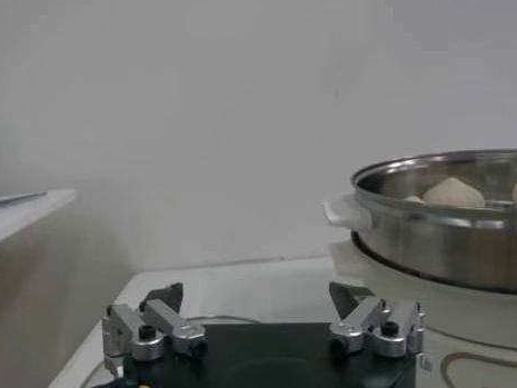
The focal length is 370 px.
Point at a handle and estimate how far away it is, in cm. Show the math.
Location: (347, 215)
Edges: (329, 222), (365, 209)
Size in the image = √((365 - 329)² + (222 - 209)²) = 38 px
True size ≈ 4.1 cm
Distance from the camera = focal length × true size / size in the image = 370 × 4.1 / 38 = 39.9 cm
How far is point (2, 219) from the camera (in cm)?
50.3
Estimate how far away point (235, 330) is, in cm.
17.6
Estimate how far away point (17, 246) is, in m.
0.81
